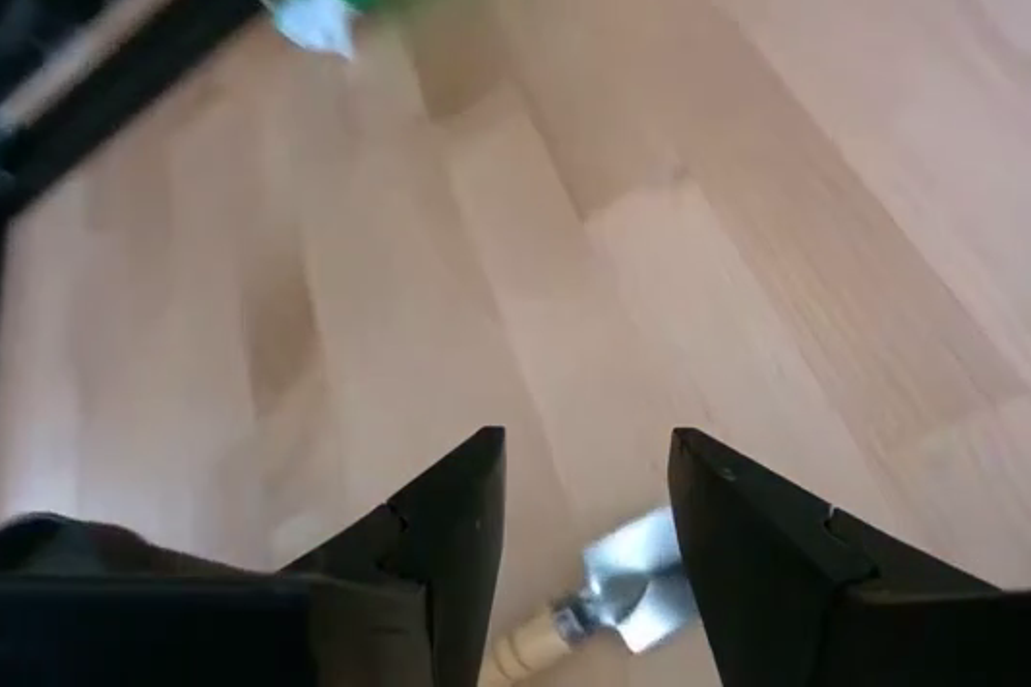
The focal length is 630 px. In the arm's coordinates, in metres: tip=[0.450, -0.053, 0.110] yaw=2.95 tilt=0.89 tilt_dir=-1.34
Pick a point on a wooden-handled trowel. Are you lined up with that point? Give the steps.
Wooden-handled trowel: pixel (635, 598)
Spot straight below the gripper: (720, 539)
Error right in the image ≈ -0.028 m
Error up in the image ≈ -0.017 m
Image right, in the arm's axes = (cos(yaw), sin(yaw)) = (cos(2.95), sin(2.95)) = (-0.982, 0.190)
Image up, in the arm's axes = (-sin(yaw), cos(yaw)) = (-0.190, -0.982)
Move = error right · image right + error up · image up = -0.028 · (-0.982, 0.190) + (-0.017) · (-0.190, -0.982) = (0.031, 0.011) m
New position = tip + move = (0.450, -0.053) + (0.031, 0.011) = (0.481, -0.042) m
Distance to move = √(0.031² + 0.011²) = 0.033 m
Lined up (within 0.02 m)? 0.033 ≥ 0.02, so no
